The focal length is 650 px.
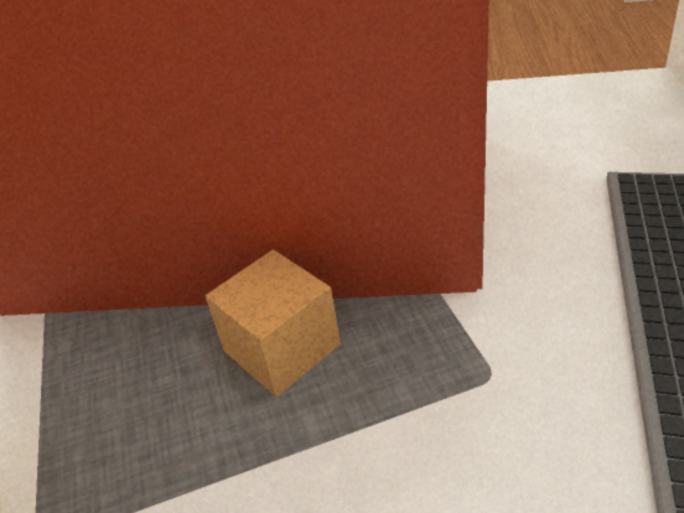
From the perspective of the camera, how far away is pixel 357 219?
0.60 metres

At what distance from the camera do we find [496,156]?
32.60 inches

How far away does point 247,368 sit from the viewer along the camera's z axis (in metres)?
0.61

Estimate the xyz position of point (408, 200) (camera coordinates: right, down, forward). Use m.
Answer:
(0.059, -0.051, 0.584)

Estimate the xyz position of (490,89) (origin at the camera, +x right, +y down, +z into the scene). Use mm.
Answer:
(220, -248, 959)

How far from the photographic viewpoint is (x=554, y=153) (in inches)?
32.26

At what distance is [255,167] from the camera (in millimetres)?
567

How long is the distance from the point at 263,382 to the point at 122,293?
195 mm

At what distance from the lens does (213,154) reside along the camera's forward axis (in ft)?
1.83

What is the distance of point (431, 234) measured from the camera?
0.61 metres

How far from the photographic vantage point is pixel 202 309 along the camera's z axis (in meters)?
0.68

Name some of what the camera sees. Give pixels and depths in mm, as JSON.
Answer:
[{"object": "box", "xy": [275, 320], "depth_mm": 552}]

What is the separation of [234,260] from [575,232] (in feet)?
1.19
